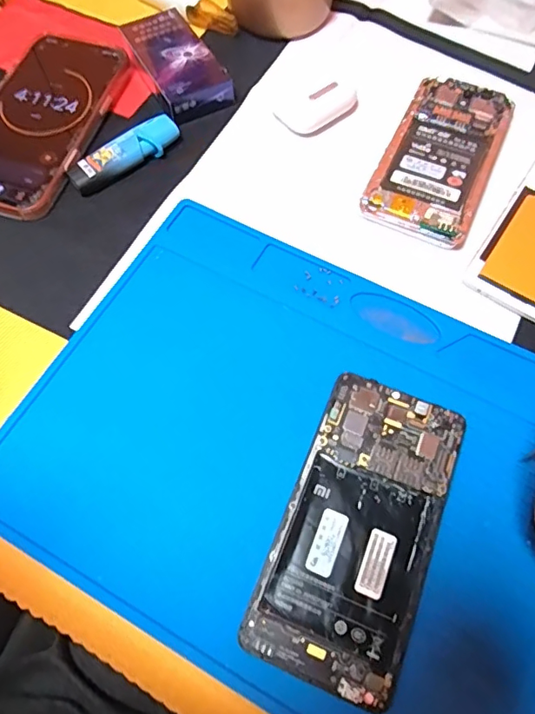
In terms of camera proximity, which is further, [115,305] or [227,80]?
[227,80]

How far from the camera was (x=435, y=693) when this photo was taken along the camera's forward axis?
225 mm

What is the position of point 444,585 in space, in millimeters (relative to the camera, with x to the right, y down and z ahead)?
(86, 112, 248)

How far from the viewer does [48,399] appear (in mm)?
290

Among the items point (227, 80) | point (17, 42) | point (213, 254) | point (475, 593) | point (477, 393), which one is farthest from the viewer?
point (17, 42)

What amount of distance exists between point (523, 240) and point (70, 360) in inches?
11.65

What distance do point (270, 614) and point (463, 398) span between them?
0.16m

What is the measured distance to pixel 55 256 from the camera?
1.076ft

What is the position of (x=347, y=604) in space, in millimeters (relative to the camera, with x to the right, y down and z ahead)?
(38, 118, 241)

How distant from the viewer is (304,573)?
246 millimetres

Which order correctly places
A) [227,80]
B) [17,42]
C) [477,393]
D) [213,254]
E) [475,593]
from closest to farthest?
1. [475,593]
2. [477,393]
3. [213,254]
4. [227,80]
5. [17,42]

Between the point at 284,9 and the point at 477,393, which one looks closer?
the point at 477,393

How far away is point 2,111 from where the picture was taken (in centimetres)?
37.2

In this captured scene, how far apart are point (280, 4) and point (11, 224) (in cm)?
27.3

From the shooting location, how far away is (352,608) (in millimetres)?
240

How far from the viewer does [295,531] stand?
0.25 meters

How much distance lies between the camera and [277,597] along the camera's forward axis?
9.48 inches

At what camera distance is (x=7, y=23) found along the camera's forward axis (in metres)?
0.43

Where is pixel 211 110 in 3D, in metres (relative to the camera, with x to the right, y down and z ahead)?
(-0.042, -0.186, 0.383)

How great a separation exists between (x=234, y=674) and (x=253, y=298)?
19.9cm

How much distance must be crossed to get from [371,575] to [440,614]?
0.04 metres

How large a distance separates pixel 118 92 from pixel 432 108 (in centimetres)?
23.6

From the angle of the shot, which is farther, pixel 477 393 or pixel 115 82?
pixel 115 82
